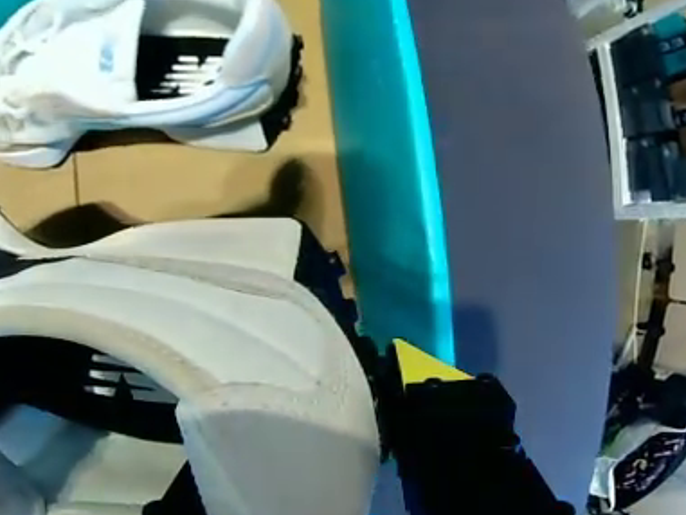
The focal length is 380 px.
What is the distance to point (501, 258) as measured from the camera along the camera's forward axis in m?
0.326

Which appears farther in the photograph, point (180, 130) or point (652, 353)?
point (652, 353)

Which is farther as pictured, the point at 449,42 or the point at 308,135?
the point at 449,42

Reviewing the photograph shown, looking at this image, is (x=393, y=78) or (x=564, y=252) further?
(x=564, y=252)

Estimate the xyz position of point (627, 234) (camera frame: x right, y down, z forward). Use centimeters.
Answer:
(128.0, -5.4, 136.6)

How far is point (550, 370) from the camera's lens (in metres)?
0.357

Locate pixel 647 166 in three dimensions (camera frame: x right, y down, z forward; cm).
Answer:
(115.2, -30.0, 106.7)

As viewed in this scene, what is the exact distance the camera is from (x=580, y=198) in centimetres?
34.4

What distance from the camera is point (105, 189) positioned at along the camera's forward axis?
0.796 feet

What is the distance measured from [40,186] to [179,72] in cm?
15.2

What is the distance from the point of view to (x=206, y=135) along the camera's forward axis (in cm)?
23.5

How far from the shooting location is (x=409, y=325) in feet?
0.644

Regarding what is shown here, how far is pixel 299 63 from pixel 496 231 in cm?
22.2

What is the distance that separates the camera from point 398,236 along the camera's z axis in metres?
0.189

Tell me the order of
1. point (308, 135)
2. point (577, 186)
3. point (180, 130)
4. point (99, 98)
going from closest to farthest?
1. point (99, 98)
2. point (180, 130)
3. point (308, 135)
4. point (577, 186)

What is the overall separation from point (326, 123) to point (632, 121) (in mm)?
1456

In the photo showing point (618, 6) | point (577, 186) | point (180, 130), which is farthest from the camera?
point (618, 6)

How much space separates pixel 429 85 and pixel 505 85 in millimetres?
84

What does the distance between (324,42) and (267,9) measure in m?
0.132

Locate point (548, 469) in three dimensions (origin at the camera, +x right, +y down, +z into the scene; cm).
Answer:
(25.4, 28.4, 38.2)

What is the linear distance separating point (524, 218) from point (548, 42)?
0.202 m

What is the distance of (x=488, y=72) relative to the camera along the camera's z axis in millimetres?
307

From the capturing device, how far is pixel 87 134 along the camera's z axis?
0.233 metres
